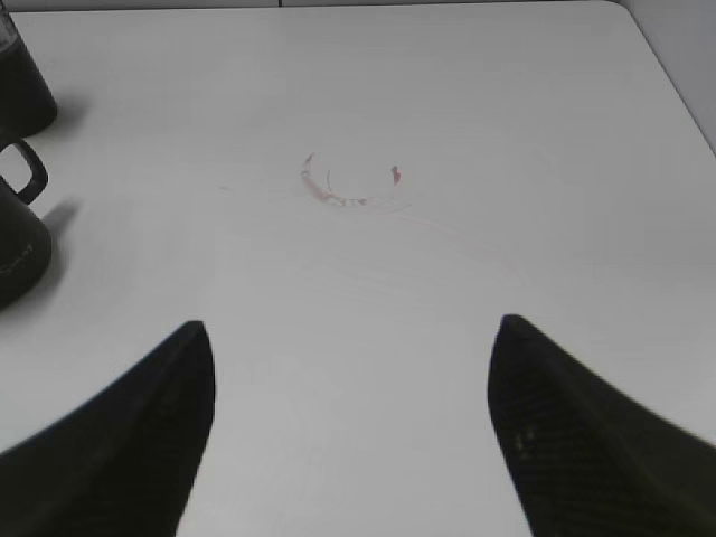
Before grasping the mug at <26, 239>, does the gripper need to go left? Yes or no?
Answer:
Yes
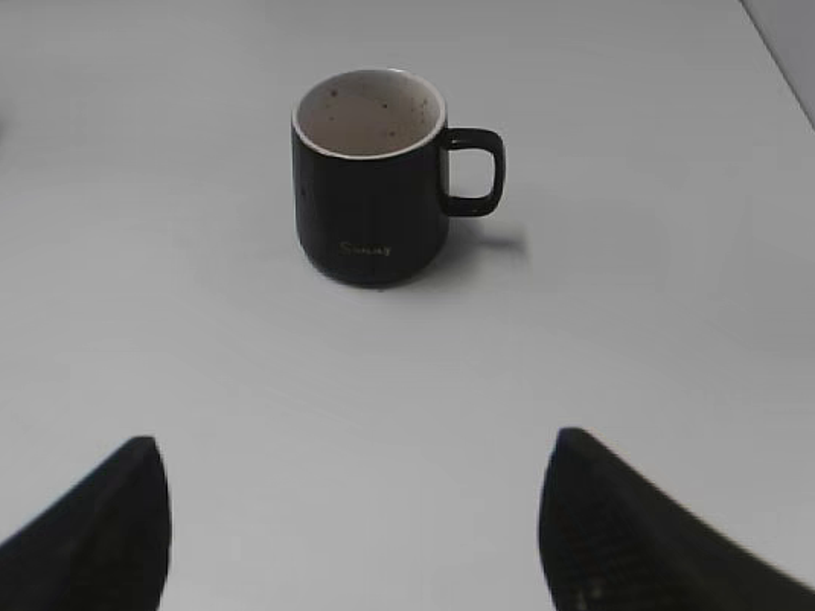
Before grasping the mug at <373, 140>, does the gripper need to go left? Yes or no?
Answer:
No
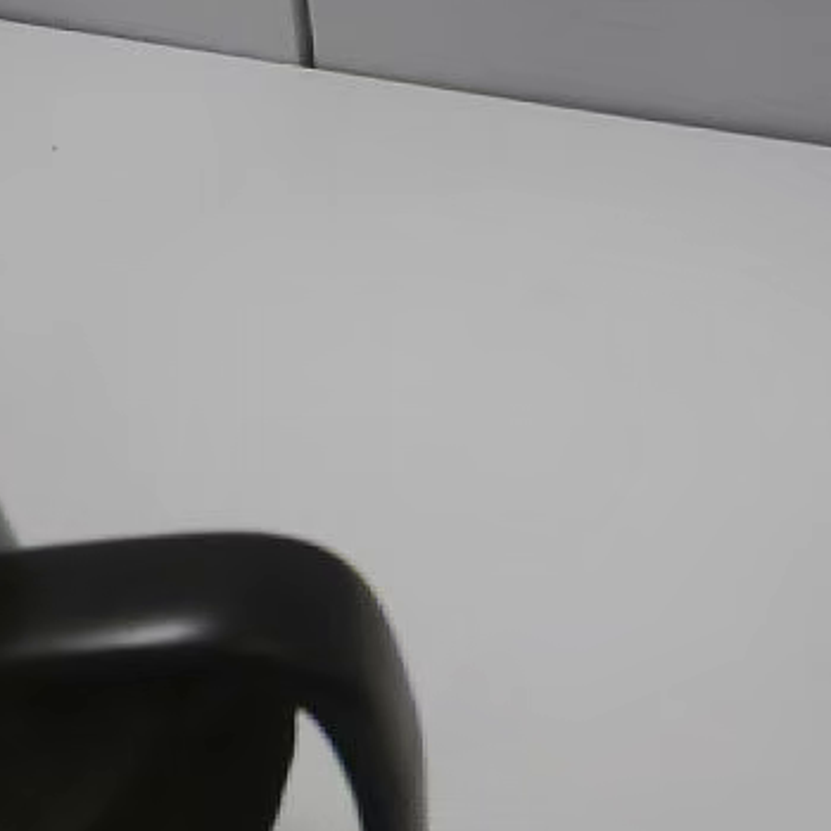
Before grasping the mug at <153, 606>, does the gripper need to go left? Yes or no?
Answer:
Yes
